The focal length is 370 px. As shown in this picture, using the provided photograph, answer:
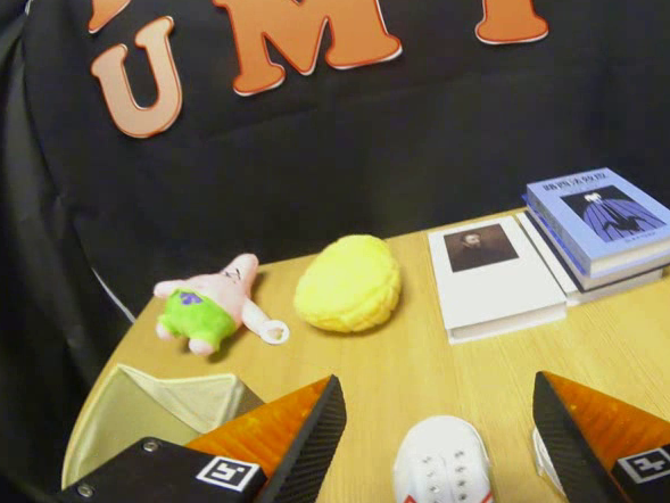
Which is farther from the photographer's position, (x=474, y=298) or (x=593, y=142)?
(x=593, y=142)

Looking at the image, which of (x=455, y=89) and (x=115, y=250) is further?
(x=115, y=250)

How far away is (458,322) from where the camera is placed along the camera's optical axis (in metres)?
0.421

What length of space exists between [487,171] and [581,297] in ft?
1.404

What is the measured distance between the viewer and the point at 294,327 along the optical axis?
0.586 metres

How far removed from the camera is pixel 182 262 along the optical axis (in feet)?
3.204

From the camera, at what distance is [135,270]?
3.353 feet

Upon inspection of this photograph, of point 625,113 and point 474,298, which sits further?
point 625,113

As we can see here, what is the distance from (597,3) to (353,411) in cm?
94.6

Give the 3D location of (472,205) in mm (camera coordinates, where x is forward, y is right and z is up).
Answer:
(771, 299, 116)

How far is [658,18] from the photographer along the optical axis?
41.6 cm

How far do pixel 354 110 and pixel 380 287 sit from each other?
432mm

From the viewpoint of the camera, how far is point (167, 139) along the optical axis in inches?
31.13

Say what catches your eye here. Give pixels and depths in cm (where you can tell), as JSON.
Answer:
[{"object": "pink plush star toy", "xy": [211, 303], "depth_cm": 56.6}, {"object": "small white shoe", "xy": [444, 502]}, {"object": "white book", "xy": [491, 278], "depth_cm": 46.7}, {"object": "pale storage box", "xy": [154, 411], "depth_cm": 35.8}, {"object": "yellow round plush", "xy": [349, 283], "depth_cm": 48.5}]

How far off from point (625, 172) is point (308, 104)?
0.734 metres

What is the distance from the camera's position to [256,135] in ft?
2.489

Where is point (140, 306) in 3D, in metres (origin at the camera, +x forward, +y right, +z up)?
(1.102, -0.654, -0.211)

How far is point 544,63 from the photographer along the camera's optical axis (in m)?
0.571
